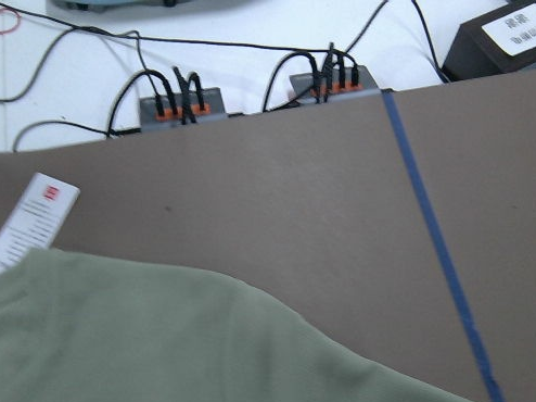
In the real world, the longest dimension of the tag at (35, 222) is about 8.6 centimeters.
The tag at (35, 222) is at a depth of 41.2 centimeters.
